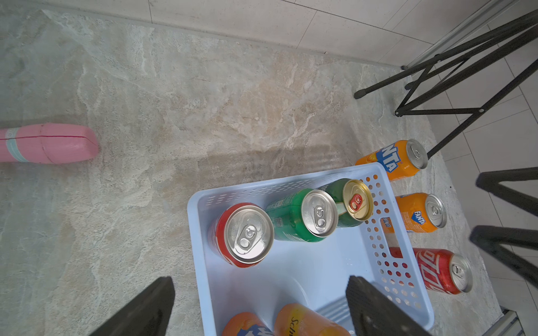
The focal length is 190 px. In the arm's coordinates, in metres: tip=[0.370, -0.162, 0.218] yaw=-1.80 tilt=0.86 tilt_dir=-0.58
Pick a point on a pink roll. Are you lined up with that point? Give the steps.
Pink roll: pixel (57, 144)
Spot straight below the gripper: (224, 263)
Gap right in the image ≈ -0.182 m
Gap up in the image ≈ 0.118 m
Image right, in the arm's axes = (cos(yaw), sin(yaw)) = (cos(-1.80), sin(-1.80)) = (-0.227, -0.974)
Image up, in the arm's axes = (-sin(yaw), cos(yaw)) = (0.974, -0.227)
Move = gap right × image right + gap up × image up = -0.182 × (-0.227, -0.974) + 0.118 × (0.974, -0.227) = (0.156, 0.150) m
Target = tip + move = (0.370, -0.162) + (0.156, 0.150) = (0.526, -0.012) m
Distance to move = √(0.156² + 0.150²) = 0.216 m
Lined up (within 0.02 m)? 0.216 ≥ 0.02, so no
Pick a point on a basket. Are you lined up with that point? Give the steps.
Basket: pixel (303, 272)
Spot straight below the gripper: (224, 263)
Gap right in the image ≈ 0.153 m
Gap up in the image ≈ -0.027 m
Image right, in the arm's axes = (cos(yaw), sin(yaw)) = (cos(-1.80), sin(-1.80)) = (-0.227, -0.974)
Image up, in the arm's axes = (-sin(yaw), cos(yaw)) = (0.974, -0.227)
Move = gap right × image right + gap up × image up = 0.153 × (-0.227, -0.974) + (-0.027) × (0.974, -0.227) = (-0.061, -0.143) m
Target = tip + move = (0.370, -0.162) + (-0.061, -0.143) = (0.309, -0.305) m
Distance to move = √((-0.061)² + (-0.143)²) = 0.155 m
Lined up (within 0.02 m)? 0.155 ≥ 0.02, so no
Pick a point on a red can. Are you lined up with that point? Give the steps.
Red can: pixel (445, 268)
Spot straight below the gripper: (224, 263)
Gap right in the image ≈ 0.339 m
Gap up in the image ≈ -0.021 m
Image right, in the arm's axes = (cos(yaw), sin(yaw)) = (cos(-1.80), sin(-1.80)) = (-0.227, -0.974)
Image up, in the arm's axes = (-sin(yaw), cos(yaw)) = (0.974, -0.227)
Move = gap right × image right + gap up × image up = 0.339 × (-0.227, -0.974) + (-0.021) × (0.974, -0.227) = (-0.097, -0.325) m
Target = tip + move = (0.370, -0.162) + (-0.097, -0.325) = (0.273, -0.487) m
Distance to move = √((-0.097)² + (-0.325)²) = 0.339 m
Lined up (within 0.02 m)? 0.339 ≥ 0.02, so no
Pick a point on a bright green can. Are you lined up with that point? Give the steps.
Bright green can: pixel (303, 216)
Spot straight below the gripper: (224, 263)
Gap right in the image ≈ 0.086 m
Gap up in the image ≈ 0.044 m
Image right, in the arm's axes = (cos(yaw), sin(yaw)) = (cos(-1.80), sin(-1.80)) = (-0.227, -0.974)
Image up, in the arm's axes = (-sin(yaw), cos(yaw)) = (0.974, -0.227)
Move = gap right × image right + gap up × image up = 0.086 × (-0.227, -0.974) + 0.044 × (0.974, -0.227) = (0.023, -0.094) m
Target = tip + move = (0.370, -0.162) + (0.023, -0.094) = (0.393, -0.256) m
Distance to move = √(0.023² + (-0.094)²) = 0.097 m
Lined up (within 0.02 m)? 0.097 ≥ 0.02, so no
